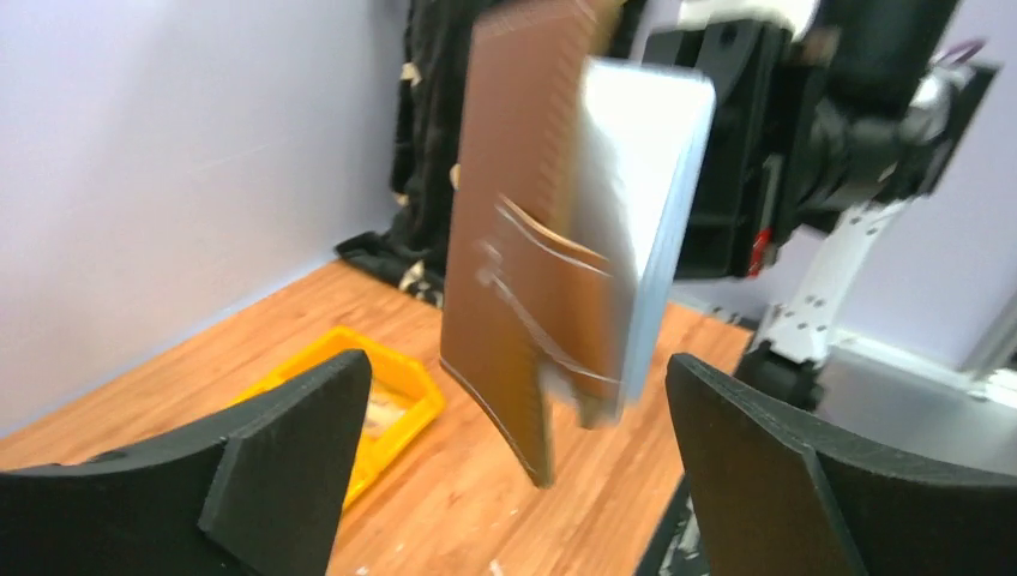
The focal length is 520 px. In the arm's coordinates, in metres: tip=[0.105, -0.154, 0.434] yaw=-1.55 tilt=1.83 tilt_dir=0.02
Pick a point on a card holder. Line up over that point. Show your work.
Card holder: pixel (540, 276)
Spot straight below the gripper: (515, 357)
Offset right in the image: about 0.006 m
Offset up in the image: about -0.010 m, ignoring height (the point only appears above the landing spot because of the viewpoint)
Image right, in the arm's axes = (cos(yaw), sin(yaw)) = (cos(-1.55), sin(-1.55)) = (0.021, -1.000)
Image up, in the arm's axes = (-sin(yaw), cos(yaw)) = (1.000, 0.021)
Move = offset right * image right + offset up * image up = 0.006 * (0.021, -1.000) + (-0.010) * (1.000, 0.021) = (-0.010, -0.006) m
New position = tip + move = (0.105, -0.154) + (-0.010, -0.006) = (0.095, -0.160) m
Distance to move = sqrt((-0.010)^2 + (-0.006)^2) = 0.012 m
Lined up before moving (within 0.02 m)? 0.012 < 0.02, so yes
